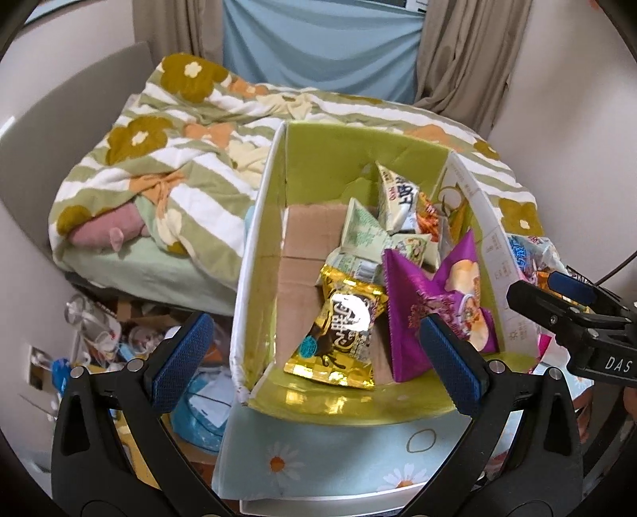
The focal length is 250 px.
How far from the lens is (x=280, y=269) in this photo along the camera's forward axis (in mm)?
293

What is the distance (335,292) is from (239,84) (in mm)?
1040

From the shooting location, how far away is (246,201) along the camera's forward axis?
0.561 meters

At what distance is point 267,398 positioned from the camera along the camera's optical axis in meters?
0.132

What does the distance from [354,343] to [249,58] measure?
5.068 ft

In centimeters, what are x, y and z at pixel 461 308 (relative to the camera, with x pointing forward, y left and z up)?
(16.7, -11.6, -5.2)

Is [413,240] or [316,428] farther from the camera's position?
[413,240]

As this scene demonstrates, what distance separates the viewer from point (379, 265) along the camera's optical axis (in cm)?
23.9

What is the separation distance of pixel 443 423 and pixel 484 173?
38.99 inches

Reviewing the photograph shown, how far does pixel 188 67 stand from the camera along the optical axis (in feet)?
2.295

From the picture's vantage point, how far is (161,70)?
0.665 meters

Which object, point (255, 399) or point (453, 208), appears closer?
point (255, 399)

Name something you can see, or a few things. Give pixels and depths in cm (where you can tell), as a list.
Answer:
- green-lined cardboard box [319, 167]: 32.3 cm
- purple chip pack [434, 302]: 17.7 cm
- light blue daisy cloth [327, 453]
- striped flower blanket [179, 159]: 59.8 cm
- table [136, 452]
- gold pack [342, 330]: 20.8 cm

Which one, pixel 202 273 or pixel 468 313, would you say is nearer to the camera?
pixel 468 313

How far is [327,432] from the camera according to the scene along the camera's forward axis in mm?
193

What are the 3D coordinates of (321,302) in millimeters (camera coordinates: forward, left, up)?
(275, -5, -67)

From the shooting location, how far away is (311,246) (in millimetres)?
316

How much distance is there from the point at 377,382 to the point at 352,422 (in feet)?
0.440
